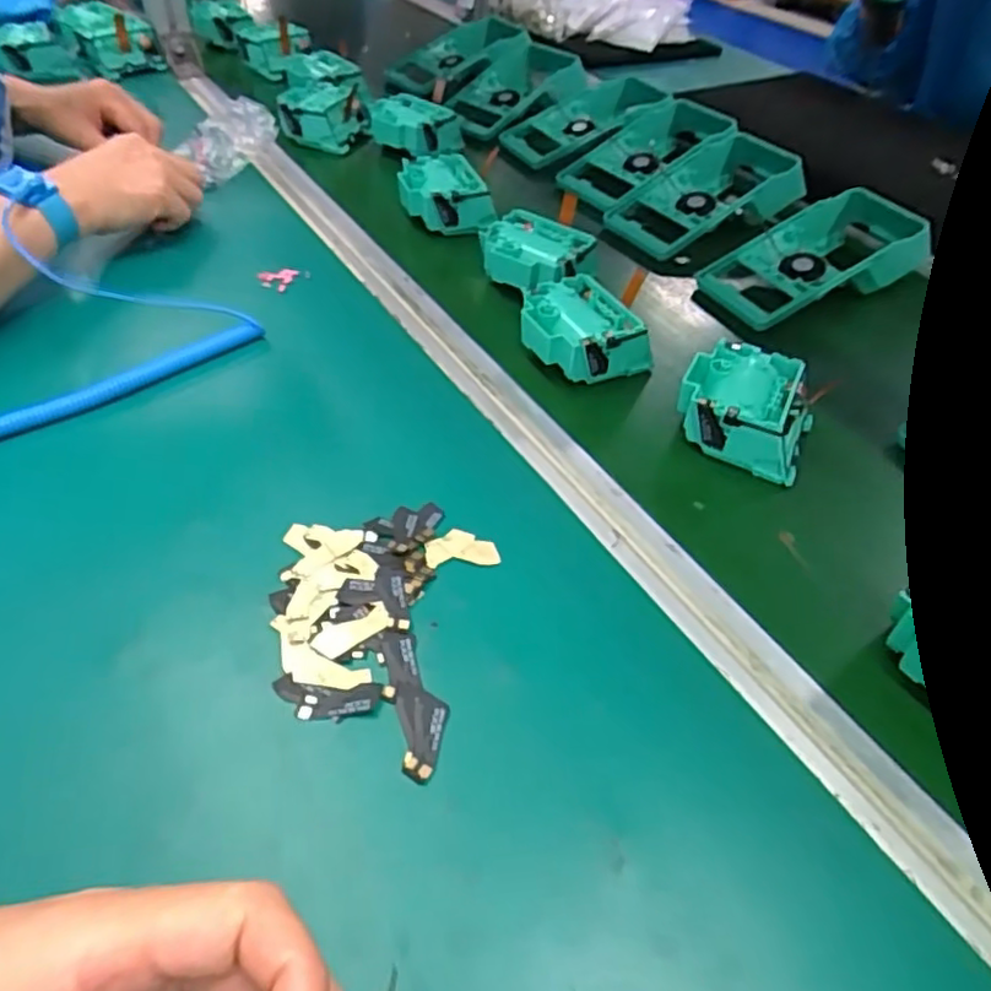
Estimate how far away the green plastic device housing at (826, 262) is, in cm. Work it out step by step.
Endpoints: (706, 297), (923, 219)
Actual size ≈ 18.8 cm
Apparent size = √((923 − 706)² + (297 − 219)²) = 231 px
Focal length ≈ 740 px
Distance = focal length × actual size ÷ apparent size = 740 × 18.8 ÷ 231 = 60.2 cm
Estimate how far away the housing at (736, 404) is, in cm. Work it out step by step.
Endpoints: (680, 386), (810, 428)
Actual size ≈ 8.5 cm
Apparent size = √((810 − 680)² + (428 − 386)²) = 137 px
Distance = focal length × actual size ÷ apparent size = 740 × 8.5 ÷ 137 = 45.9 cm
